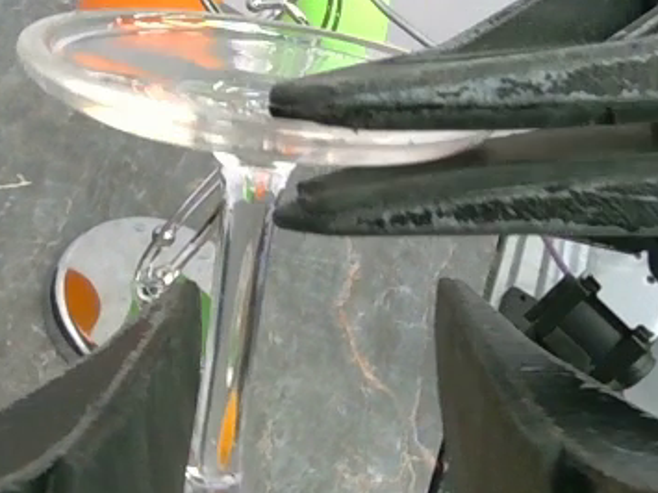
Looking at this photo, what's the depth of pixel (123, 143)?
Options: 663 mm | 1421 mm
663 mm
What depth does the camera see pixel (99, 310) at?
Options: 60 mm | 547 mm | 125 mm | 262 mm
547 mm
dist pixel (99, 310) to pixel (123, 143)?
Options: 598 mm | 322 mm | 174 mm
174 mm
How far away from the viewer does pixel (73, 206) sit?
Options: 2894 mm | 1323 mm | 604 mm
604 mm
Checking: how far is pixel (395, 310) from my camera right now?
Options: 337 mm | 679 mm | 479 mm
679 mm
How far back is pixel (58, 173) relative to pixel (351, 143), as seen by the camera?
Options: 526 mm | 772 mm
526 mm
